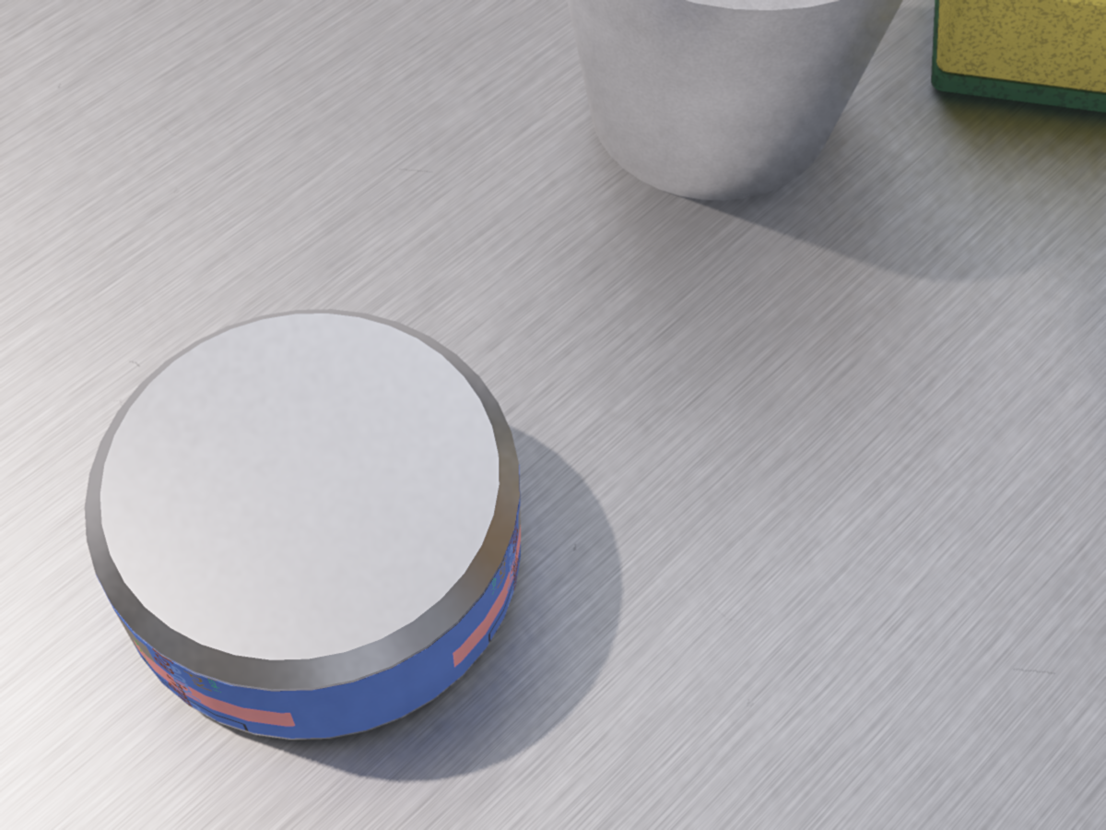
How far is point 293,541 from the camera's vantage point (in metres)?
0.28

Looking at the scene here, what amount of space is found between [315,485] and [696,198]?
5.33 inches

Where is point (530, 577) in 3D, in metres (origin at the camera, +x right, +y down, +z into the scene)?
(-0.005, 0.035, 0.317)

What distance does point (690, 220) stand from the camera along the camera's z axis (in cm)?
36.9

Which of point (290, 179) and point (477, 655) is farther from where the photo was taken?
point (290, 179)

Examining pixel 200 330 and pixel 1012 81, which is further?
pixel 1012 81

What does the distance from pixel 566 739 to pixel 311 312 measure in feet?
0.34

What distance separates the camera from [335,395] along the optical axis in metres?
0.30

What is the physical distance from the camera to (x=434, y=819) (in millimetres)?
290

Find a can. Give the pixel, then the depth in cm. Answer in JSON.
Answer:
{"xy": [308, 522], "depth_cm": 28.4}

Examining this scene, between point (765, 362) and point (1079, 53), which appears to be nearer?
point (765, 362)

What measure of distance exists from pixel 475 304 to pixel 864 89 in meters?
0.12

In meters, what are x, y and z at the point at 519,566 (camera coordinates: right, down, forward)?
(-0.007, 0.032, 0.319)

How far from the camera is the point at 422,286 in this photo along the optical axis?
35.7cm

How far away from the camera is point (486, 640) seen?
300mm

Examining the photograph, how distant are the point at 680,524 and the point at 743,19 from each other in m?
0.11

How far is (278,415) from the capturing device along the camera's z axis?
0.30 m

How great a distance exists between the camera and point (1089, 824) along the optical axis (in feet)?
0.95
